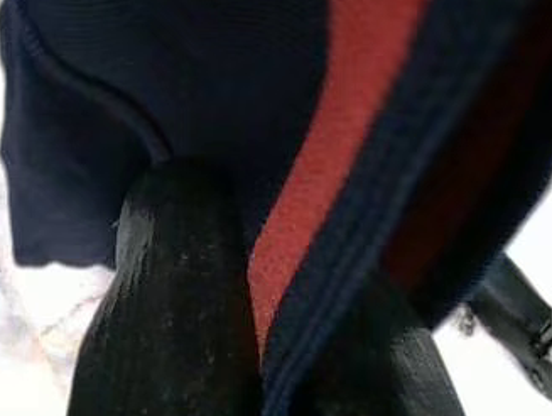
depth reading for the surface at (201, 220) ... 8 centimeters.
point-to-point distance the surface at (201, 220)–the surface at (179, 283) ... 1 centimeter.
the surface at (503, 0) distance from viewpoint ... 8 centimeters.
closer: the surface at (205, 298) or the surface at (14, 408) ... The surface at (205, 298).
